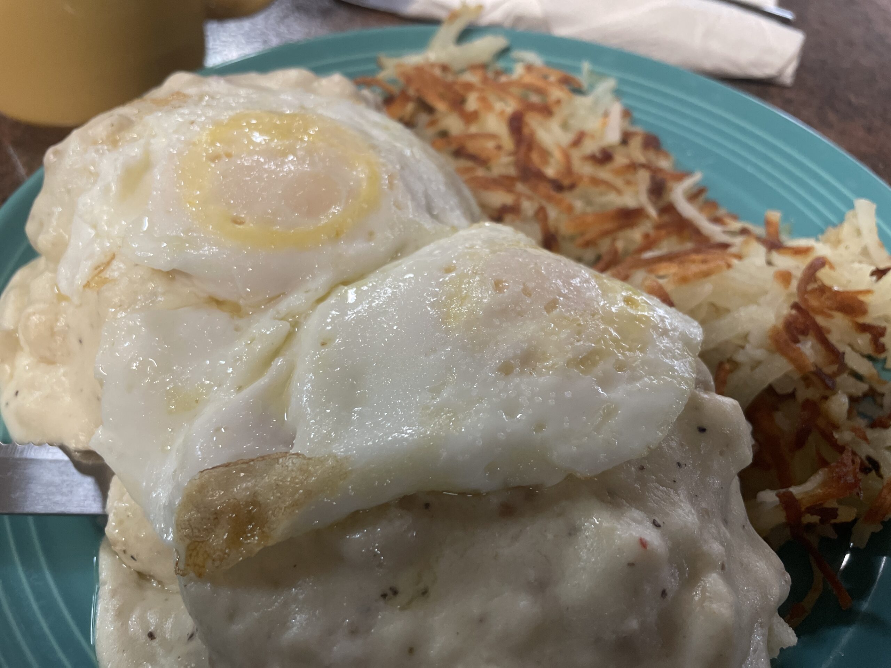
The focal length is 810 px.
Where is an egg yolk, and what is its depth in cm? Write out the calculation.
Location: (278, 179)
Edge pixels: (178, 175), (379, 181)
Size in the image = √((379 - 178)² + (181 - 175)²) = 201 px
Actual size ≈ 4.5 cm
Depth = focal length × actual size / size in the image = 810 × 4.5 / 201 = 18.1 cm
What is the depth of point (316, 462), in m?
0.15
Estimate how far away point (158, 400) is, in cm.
16.2
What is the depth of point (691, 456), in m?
0.16
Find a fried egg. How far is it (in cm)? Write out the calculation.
Location: (386, 393)
Edge pixels: (96, 446), (698, 335)
Size in the image = √((698 - 96)² + (446 - 335)²) = 612 px
Actual size ≈ 11.6 cm
Depth = focal length × actual size / size in the image = 810 × 11.6 / 612 = 15.4 cm
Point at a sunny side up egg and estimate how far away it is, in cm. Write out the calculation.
Location: (246, 188)
Edge pixels: (43, 191), (463, 188)
Size in the image = √((463 - 43)² + (191 - 188)²) = 420 px
Actual size ≈ 9.5 cm
Depth = focal length × actual size / size in the image = 810 × 9.5 / 420 = 18.3 cm
